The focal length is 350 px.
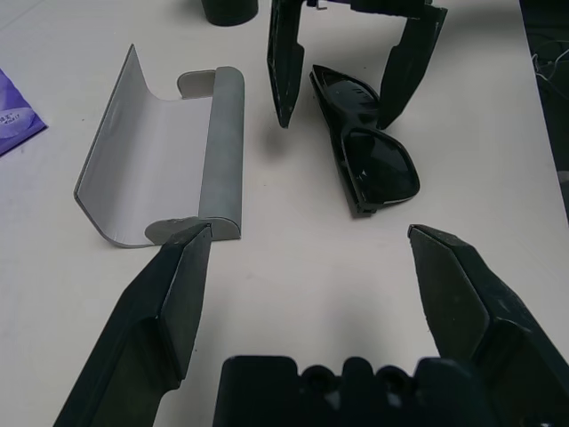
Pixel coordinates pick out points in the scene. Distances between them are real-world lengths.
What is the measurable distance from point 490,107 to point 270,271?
0.686 ft

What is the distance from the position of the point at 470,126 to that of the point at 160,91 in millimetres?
262

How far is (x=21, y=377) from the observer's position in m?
0.178

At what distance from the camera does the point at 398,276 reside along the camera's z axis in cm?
19.1

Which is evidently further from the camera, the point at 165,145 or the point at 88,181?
the point at 165,145

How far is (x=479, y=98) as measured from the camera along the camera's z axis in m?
0.269

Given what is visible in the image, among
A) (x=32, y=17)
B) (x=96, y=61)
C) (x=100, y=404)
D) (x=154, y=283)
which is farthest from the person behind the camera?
(x=32, y=17)

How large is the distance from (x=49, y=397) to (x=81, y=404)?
14.9cm

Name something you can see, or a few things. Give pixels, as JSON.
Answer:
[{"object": "open grey glasses case", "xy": [170, 169]}]

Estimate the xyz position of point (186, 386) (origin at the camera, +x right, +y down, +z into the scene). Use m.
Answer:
(-0.048, 0.085, 0.168)

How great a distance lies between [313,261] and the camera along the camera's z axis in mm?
202

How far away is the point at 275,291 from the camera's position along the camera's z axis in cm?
19.3

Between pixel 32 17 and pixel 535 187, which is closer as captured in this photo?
pixel 535 187

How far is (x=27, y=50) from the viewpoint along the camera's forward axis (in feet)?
1.265

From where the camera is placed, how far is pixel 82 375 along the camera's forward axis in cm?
6.5

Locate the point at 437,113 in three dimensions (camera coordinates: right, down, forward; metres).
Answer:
(0.116, -0.075, 0.264)

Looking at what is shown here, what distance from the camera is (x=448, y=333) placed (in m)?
0.091

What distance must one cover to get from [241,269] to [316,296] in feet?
0.152
